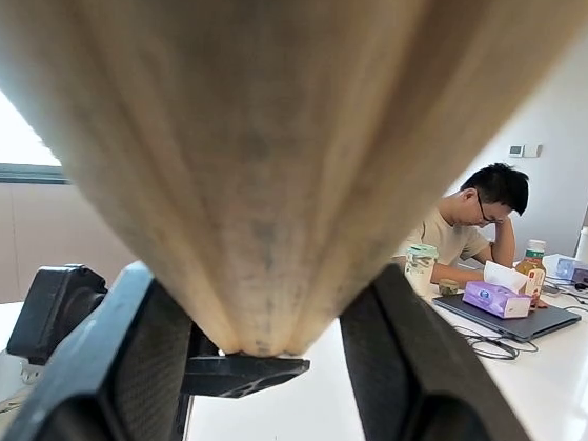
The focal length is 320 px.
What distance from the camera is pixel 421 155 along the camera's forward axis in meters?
0.050

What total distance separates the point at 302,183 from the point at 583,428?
0.725 metres

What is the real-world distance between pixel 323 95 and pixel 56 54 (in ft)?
0.117

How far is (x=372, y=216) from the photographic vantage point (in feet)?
0.188

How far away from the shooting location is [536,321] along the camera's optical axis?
848mm

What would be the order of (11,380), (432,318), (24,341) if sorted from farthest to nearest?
(11,380) > (24,341) > (432,318)

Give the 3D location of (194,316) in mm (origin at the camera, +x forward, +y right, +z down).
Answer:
(76, -25, 24)

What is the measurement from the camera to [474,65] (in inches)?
1.75

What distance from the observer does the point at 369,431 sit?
7.1 cm

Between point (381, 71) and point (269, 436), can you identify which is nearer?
point (381, 71)

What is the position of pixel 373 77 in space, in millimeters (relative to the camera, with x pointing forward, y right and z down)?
(45, 11, -19)

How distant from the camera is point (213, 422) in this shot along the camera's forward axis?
428 millimetres

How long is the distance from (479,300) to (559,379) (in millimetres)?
280

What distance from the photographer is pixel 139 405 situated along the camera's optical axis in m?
0.058

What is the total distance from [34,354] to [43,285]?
1.24 inches

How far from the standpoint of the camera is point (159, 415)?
0.066m

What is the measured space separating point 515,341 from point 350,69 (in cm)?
92.9

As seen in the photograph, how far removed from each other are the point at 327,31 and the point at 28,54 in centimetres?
3.9

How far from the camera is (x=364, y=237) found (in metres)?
0.061

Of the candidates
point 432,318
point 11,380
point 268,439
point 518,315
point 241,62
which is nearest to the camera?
point 241,62

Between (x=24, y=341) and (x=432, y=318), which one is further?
(x=24, y=341)

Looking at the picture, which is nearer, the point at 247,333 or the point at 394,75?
the point at 394,75

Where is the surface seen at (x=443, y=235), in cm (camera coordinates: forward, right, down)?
(128.9, 58.2, 5.9)
